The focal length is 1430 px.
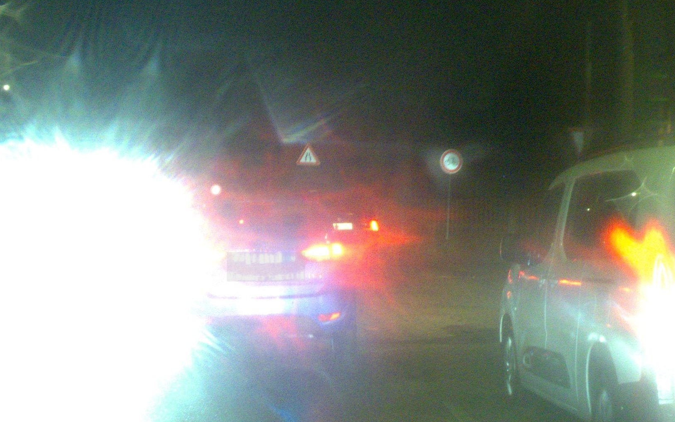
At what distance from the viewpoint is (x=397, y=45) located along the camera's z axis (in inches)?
1407

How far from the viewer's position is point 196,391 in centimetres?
1245

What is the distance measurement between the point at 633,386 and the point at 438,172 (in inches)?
1165

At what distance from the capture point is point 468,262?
35.9m

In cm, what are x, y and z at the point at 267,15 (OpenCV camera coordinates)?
(-175, -489, 3587)

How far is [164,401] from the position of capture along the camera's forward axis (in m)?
12.4

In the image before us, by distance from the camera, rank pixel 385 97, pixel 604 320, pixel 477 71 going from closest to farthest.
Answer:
pixel 604 320
pixel 477 71
pixel 385 97

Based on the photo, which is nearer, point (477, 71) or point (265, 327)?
point (265, 327)

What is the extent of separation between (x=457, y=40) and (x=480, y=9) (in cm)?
97

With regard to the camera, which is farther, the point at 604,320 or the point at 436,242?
the point at 436,242

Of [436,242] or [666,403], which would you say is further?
[436,242]

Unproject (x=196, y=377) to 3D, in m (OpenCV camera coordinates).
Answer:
(-1.22, 1.43, 12.39)

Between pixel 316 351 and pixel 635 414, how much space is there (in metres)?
6.48

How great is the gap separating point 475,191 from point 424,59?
3.55m

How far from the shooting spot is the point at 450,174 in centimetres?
3604

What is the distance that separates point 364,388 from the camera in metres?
12.5

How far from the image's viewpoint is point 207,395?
12413 mm

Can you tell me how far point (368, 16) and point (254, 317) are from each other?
24.7m

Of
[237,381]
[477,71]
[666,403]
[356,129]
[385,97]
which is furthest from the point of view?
[356,129]

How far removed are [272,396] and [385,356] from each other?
1043 mm

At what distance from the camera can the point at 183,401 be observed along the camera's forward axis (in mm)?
12327

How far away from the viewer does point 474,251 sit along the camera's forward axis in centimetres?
3627

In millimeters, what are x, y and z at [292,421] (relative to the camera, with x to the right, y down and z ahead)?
(-388, 1822, 12430)
